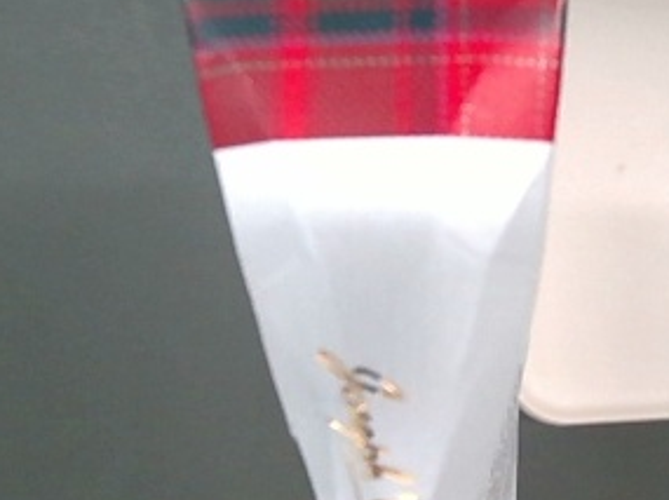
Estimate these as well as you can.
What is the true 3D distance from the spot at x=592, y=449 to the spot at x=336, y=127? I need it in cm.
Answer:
42.8 cm
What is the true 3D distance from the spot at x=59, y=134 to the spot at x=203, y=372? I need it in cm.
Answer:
15.0 cm
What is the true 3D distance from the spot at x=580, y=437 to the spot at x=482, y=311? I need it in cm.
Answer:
41.4 cm
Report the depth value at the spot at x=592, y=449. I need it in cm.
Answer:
49.2 cm
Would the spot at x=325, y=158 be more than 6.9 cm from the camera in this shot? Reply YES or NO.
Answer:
YES
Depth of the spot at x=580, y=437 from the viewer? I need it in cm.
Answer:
49.2 cm
